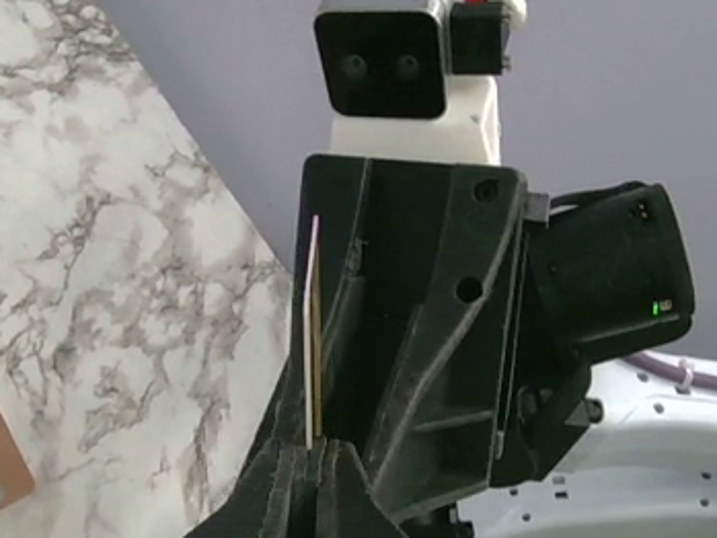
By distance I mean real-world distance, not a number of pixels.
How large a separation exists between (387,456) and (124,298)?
39.4 centimetres

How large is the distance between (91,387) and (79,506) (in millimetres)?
78

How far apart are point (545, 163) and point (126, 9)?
1.245 feet

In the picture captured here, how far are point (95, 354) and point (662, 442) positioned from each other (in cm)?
33.8

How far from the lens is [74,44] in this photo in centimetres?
62.6

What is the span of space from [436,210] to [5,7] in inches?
17.58

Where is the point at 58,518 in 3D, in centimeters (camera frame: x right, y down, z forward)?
(-16.4, 13.6, 42.4)

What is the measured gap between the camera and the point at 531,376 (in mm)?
358

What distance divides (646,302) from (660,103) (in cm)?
40.7

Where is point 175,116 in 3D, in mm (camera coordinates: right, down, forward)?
(-158, -131, 711)

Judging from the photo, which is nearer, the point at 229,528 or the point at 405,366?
the point at 229,528

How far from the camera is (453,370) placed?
0.244 meters

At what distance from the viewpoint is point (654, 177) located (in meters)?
0.705

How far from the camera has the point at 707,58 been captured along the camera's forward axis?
0.649 m

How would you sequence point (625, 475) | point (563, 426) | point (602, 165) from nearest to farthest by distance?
point (563, 426), point (625, 475), point (602, 165)

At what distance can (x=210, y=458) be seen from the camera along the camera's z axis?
0.557 metres

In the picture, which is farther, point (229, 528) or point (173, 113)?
point (173, 113)

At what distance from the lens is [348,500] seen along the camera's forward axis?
106 mm

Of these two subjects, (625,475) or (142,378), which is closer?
(625,475)

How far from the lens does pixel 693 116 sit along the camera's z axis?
673 millimetres

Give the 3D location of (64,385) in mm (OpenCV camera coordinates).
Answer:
(-174, 69, 470)

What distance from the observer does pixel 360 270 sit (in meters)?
0.252

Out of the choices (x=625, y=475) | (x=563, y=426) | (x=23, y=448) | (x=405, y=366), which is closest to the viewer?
(x=405, y=366)
